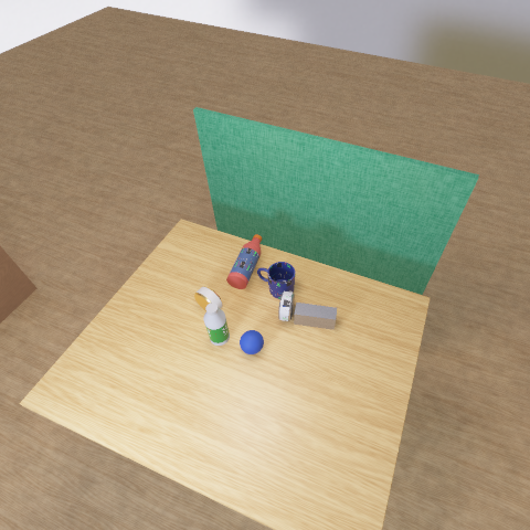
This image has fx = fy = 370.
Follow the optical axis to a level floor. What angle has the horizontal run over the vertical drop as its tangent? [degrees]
40

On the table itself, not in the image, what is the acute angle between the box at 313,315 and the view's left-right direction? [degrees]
12

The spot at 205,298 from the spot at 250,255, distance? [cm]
21.0

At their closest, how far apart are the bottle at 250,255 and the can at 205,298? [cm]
7.4

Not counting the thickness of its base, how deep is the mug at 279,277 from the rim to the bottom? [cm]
8.1

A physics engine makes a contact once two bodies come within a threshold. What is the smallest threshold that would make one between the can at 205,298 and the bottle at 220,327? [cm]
3.3

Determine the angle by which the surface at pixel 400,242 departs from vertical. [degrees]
0

